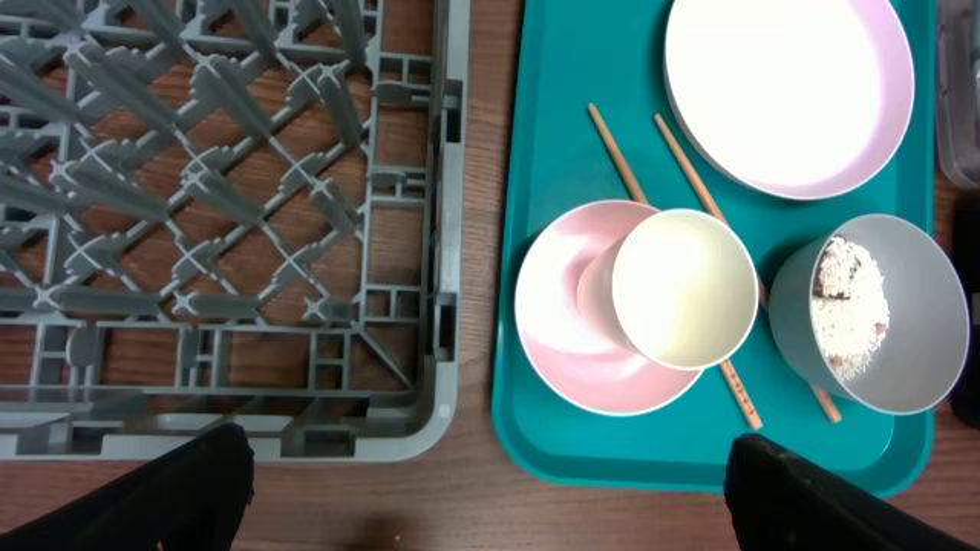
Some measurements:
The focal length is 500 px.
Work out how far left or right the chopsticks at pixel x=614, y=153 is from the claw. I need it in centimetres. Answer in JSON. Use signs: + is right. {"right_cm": 8.1}
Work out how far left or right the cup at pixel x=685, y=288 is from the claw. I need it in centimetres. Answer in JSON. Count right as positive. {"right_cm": 9.7}
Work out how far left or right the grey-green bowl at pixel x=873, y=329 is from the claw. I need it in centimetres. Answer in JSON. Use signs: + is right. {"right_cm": 26.0}
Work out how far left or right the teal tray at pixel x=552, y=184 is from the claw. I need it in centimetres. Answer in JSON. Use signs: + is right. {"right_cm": 3.9}
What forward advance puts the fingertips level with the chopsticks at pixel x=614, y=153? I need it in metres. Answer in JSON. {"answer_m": 0.259}
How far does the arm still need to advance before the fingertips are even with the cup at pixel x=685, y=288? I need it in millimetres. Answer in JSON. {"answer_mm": 150}
